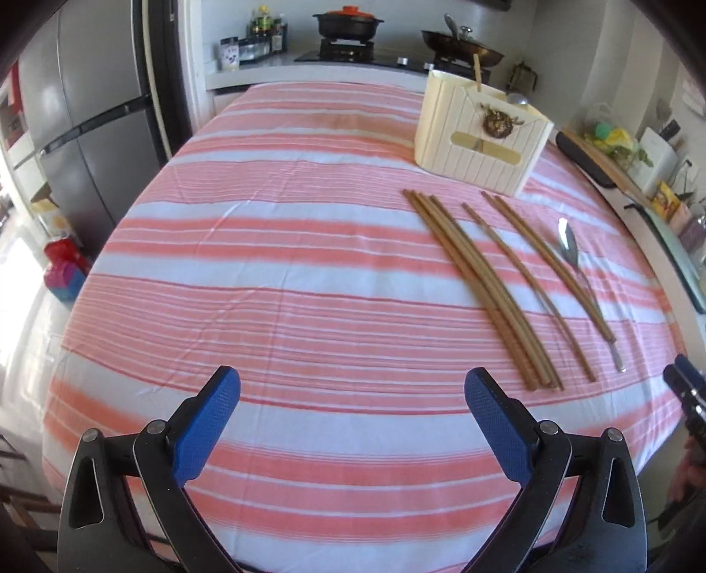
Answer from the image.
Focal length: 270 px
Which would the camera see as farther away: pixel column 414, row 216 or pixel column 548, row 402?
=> pixel column 414, row 216
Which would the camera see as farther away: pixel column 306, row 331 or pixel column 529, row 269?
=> pixel column 529, row 269
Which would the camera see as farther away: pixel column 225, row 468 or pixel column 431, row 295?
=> pixel column 431, row 295
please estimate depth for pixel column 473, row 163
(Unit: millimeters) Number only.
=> 288
